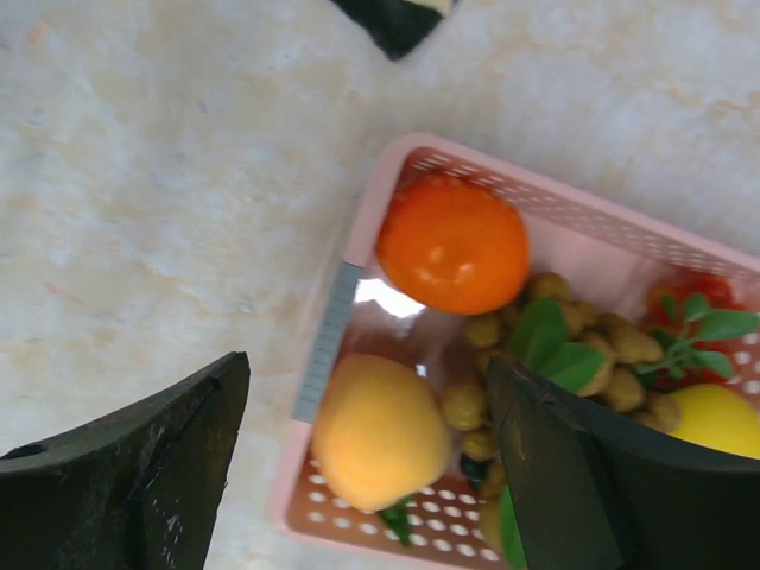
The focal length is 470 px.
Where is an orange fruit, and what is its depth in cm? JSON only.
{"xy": [453, 248], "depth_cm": 22.1}
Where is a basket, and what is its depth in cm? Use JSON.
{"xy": [606, 246], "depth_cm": 30.9}
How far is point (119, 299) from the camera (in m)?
0.282
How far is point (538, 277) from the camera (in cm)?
27.8
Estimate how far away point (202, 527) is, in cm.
10.4
